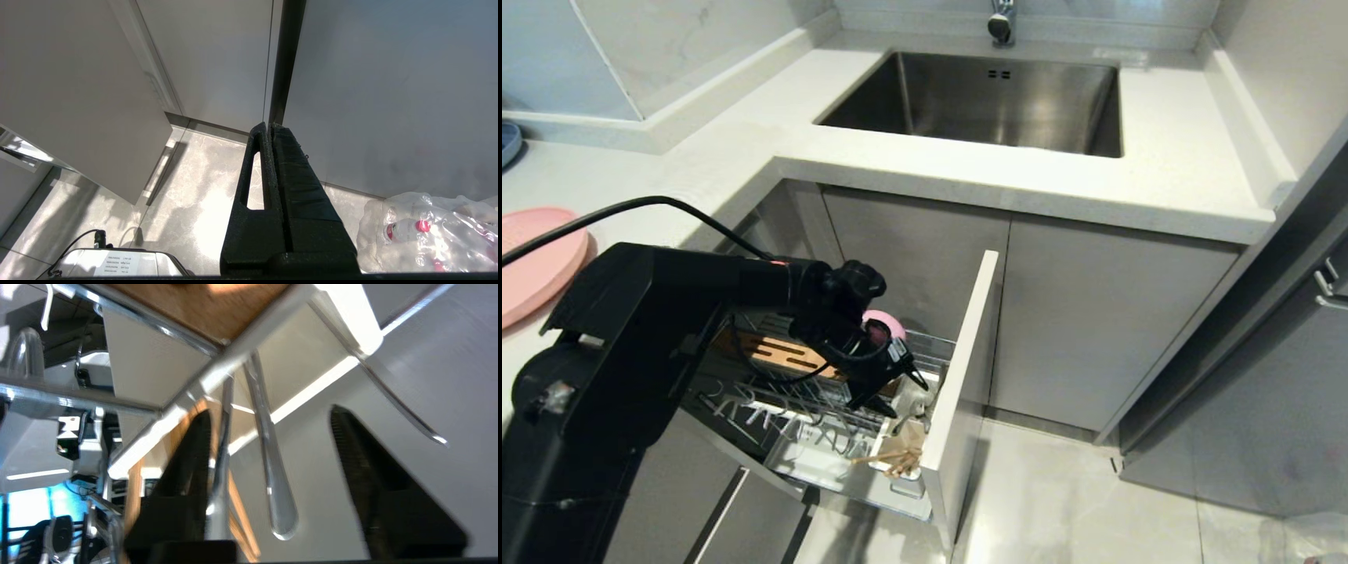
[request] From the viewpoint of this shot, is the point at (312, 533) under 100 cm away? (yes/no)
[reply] Yes.
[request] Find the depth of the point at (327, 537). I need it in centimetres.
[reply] 49.7 cm.
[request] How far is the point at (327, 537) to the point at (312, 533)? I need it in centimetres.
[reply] 3.3 cm.
